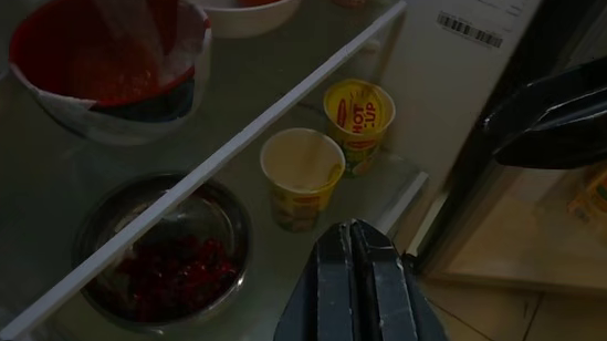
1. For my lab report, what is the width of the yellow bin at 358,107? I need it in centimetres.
9.0 cm
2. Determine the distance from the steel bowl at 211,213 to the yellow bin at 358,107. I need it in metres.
0.240 m
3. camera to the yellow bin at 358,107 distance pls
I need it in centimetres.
60.1 cm
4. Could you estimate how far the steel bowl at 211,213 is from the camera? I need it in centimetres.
56.7 cm
